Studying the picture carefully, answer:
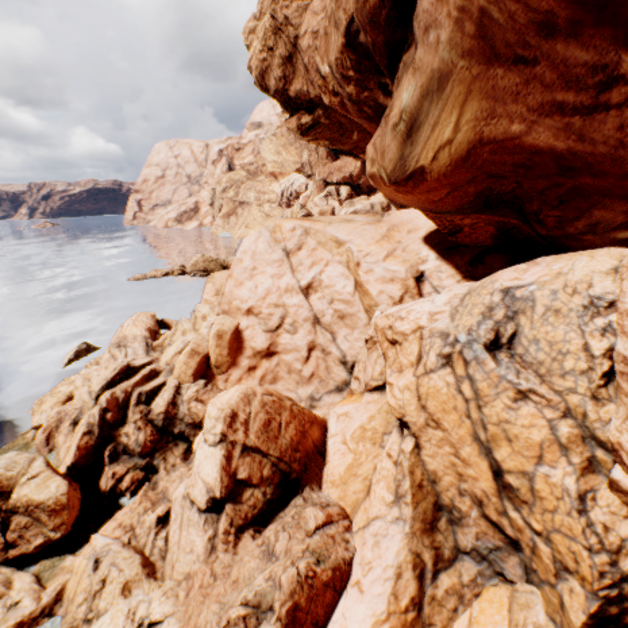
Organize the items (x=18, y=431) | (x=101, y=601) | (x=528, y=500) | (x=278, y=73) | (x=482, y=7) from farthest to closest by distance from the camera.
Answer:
(x=278, y=73) > (x=18, y=431) > (x=101, y=601) > (x=528, y=500) > (x=482, y=7)

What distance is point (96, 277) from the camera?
201 ft

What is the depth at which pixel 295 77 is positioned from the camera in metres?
42.6

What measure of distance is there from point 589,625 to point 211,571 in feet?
28.4

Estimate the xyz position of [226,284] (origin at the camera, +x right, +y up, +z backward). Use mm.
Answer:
(-3789, 1360, -18602)

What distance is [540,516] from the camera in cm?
941

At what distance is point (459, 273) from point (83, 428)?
15313 mm

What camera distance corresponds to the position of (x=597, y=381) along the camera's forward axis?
8.42 metres

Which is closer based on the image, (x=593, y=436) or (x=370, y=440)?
(x=593, y=436)

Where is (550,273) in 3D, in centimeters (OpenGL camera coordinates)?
(529, 95, -964)

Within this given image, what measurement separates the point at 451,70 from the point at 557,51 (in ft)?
6.41

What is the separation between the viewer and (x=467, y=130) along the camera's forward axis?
8925mm

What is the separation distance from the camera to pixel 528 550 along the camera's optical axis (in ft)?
32.6

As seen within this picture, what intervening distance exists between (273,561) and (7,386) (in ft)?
85.3

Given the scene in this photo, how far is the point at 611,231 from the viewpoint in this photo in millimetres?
9118

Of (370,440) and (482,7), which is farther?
(370,440)

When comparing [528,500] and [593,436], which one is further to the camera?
[528,500]

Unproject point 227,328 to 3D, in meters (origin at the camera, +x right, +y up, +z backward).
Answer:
(-3.62, -0.54, -18.21)

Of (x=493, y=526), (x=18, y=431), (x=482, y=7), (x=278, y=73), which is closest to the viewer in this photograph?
(x=482, y=7)

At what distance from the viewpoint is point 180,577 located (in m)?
12.8

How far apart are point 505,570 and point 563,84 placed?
35.7 feet

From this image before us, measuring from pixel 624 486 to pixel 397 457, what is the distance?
5358mm

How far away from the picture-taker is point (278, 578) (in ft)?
36.1
